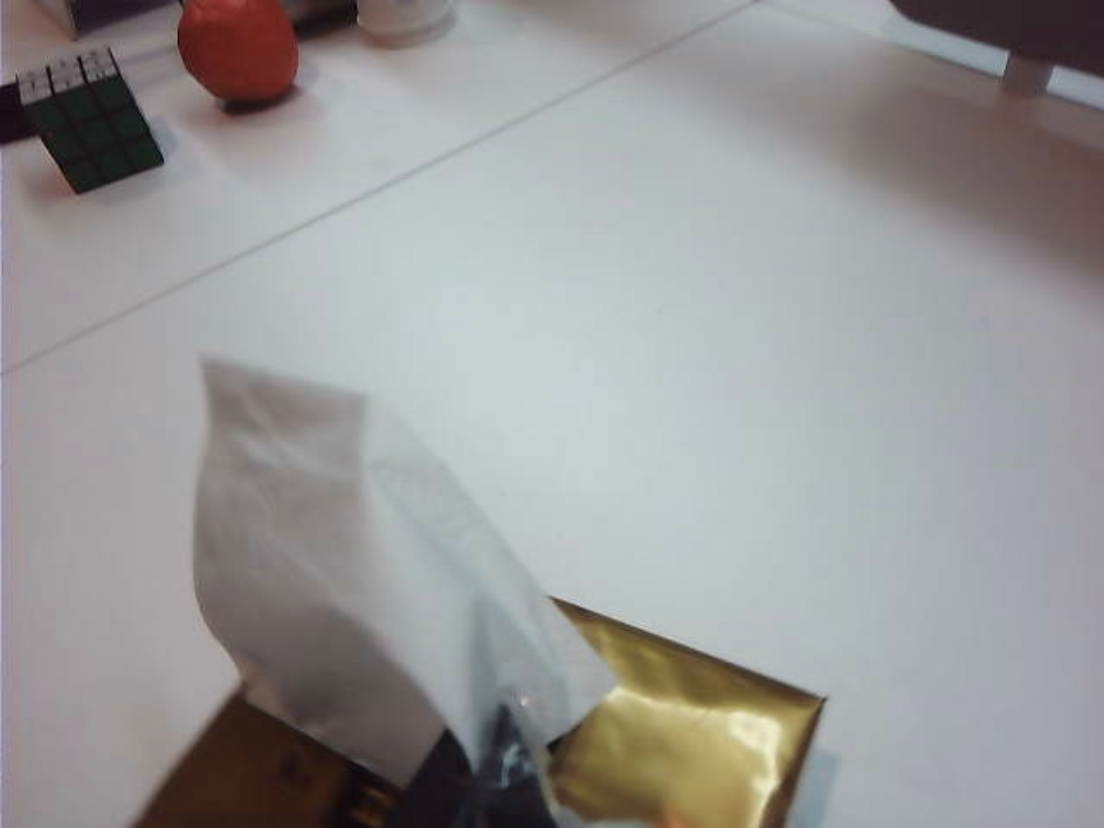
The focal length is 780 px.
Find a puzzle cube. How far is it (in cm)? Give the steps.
Location: (90, 116)
Opposite edges: (58, 59), (117, 180)
Span in pixels = √((117 − 58)² + (180 − 59)²) = 135 px
Actual span ≈ 7.9 cm
Depth = focal length × actual span ÷ span in pixels = 780 × 7.9 ÷ 135 = 45.6 cm
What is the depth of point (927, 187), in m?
0.393
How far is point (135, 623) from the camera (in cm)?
28.1
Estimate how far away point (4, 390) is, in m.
0.375
